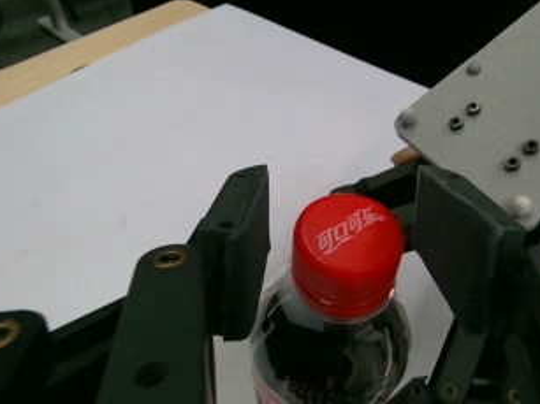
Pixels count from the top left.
need width of the red cap located at (349, 238)
[A] 2.9 centimetres
[B] 5.2 centimetres
[C] 1.6 centimetres
[D] 9.3 centimetres
A
